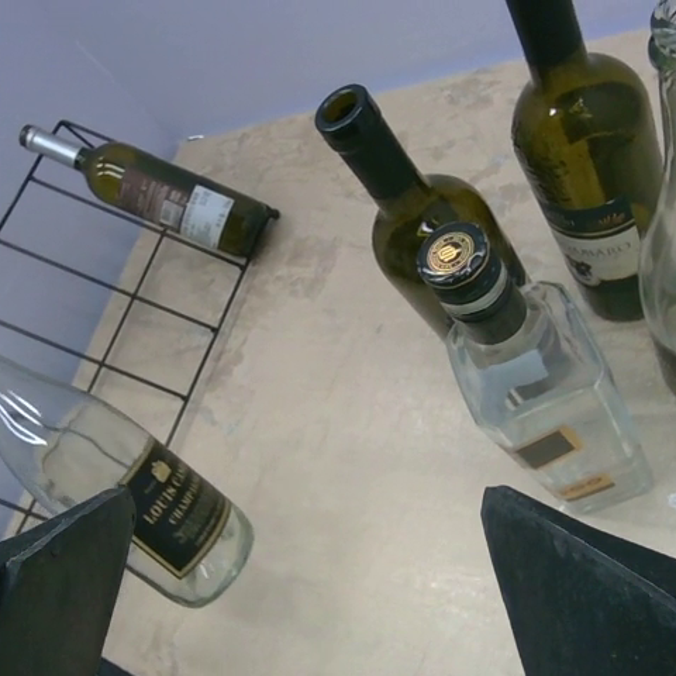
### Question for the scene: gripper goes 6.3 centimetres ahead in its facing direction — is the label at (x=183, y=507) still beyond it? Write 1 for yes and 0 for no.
1

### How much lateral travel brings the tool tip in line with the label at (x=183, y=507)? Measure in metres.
0.088 metres to the left.

